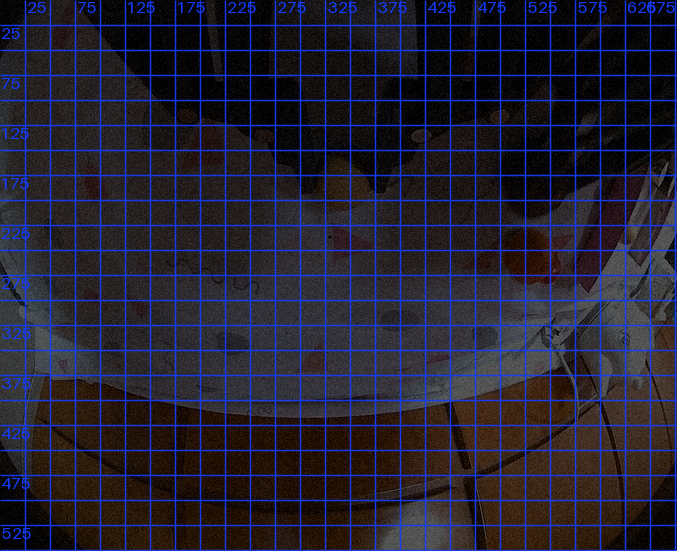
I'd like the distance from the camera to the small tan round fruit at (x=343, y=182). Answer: 11.0 centimetres.
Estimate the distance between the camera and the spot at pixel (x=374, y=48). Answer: 8.5 centimetres.
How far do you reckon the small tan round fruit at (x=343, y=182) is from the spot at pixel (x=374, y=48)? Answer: 6.4 centimetres.
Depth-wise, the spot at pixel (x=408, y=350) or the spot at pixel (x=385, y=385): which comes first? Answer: The spot at pixel (x=408, y=350).
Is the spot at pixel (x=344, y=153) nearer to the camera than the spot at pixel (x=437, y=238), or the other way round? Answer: The spot at pixel (x=344, y=153).
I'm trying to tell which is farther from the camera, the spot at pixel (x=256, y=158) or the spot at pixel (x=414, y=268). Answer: The spot at pixel (x=414, y=268).
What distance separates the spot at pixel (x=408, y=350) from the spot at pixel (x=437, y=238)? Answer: 10.7 centimetres.
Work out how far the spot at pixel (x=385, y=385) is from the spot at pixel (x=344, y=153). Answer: 27.3 centimetres.
